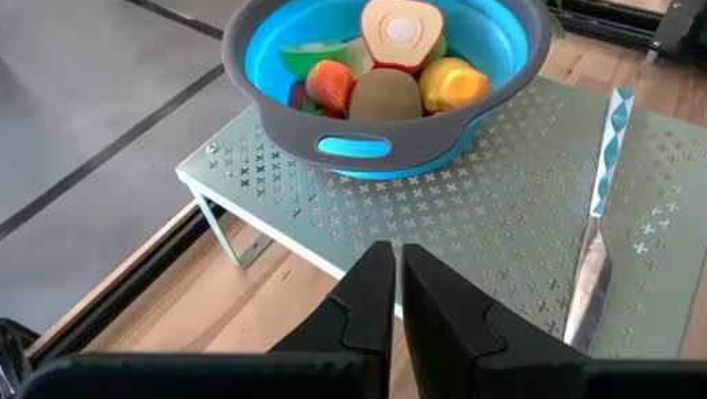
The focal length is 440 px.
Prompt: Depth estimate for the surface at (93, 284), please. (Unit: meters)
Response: 1.415

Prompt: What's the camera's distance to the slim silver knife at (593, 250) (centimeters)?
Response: 24.9

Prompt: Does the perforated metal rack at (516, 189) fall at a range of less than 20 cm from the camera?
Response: No.

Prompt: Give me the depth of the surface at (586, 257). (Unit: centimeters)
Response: 24.7

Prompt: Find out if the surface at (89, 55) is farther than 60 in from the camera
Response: Yes.

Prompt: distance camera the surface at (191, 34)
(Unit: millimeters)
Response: 2328

